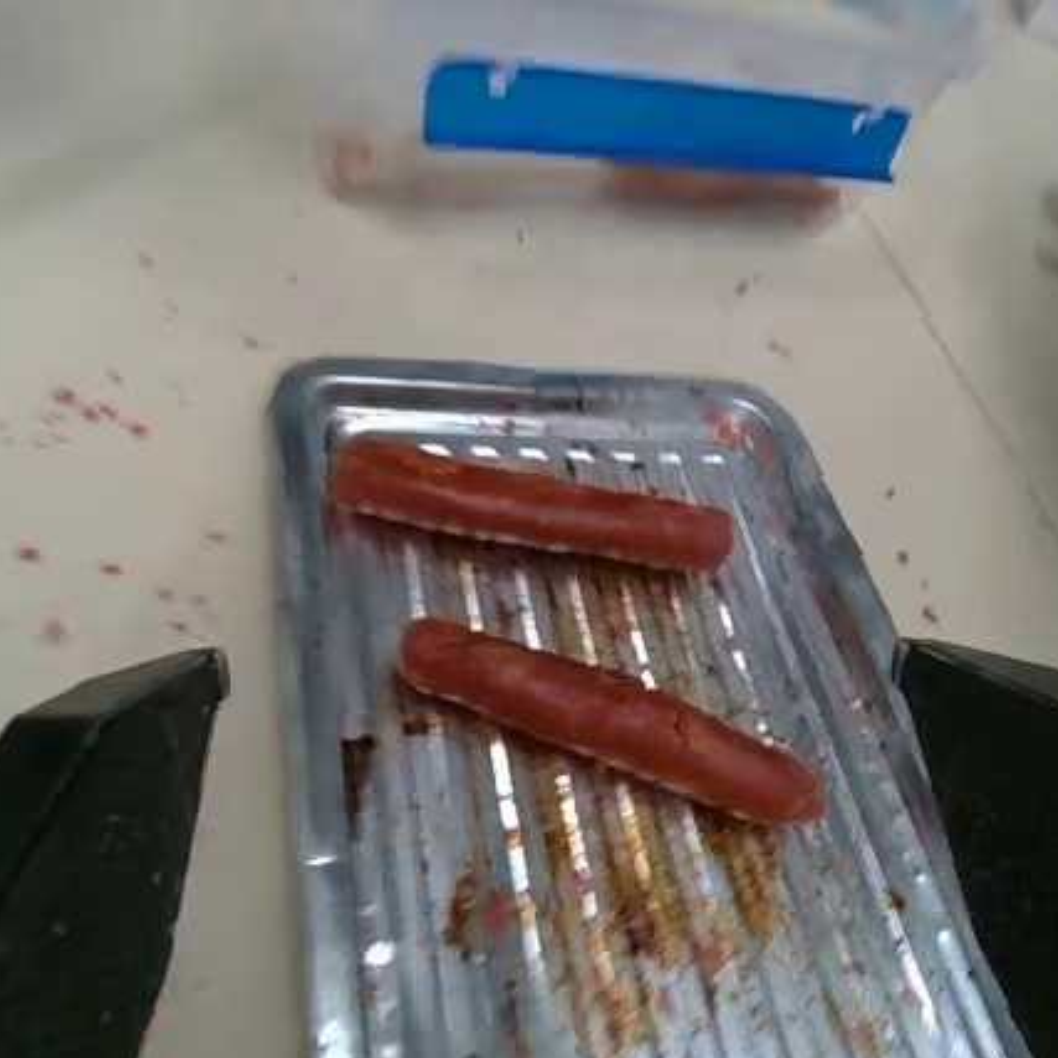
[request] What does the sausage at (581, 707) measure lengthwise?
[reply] 8.8 centimetres.
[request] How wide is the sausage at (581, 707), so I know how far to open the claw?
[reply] 1.7 centimetres.
